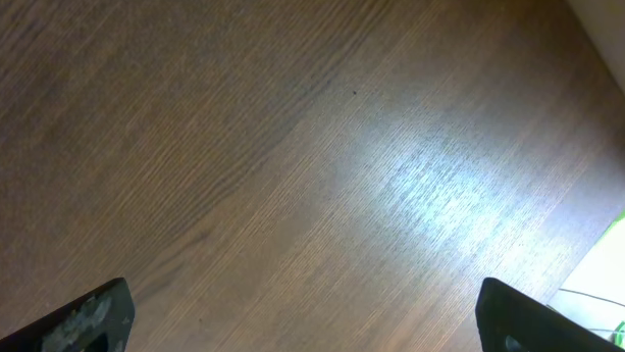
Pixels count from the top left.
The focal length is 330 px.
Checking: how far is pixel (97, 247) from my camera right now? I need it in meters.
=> 0.248 m
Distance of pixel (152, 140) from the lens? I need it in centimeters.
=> 24.3 cm
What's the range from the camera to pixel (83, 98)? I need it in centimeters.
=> 22.5 cm
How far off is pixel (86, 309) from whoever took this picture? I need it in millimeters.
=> 74 mm
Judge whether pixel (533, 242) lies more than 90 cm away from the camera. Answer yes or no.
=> no
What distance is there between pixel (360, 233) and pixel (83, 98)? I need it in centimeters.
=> 24.5 cm
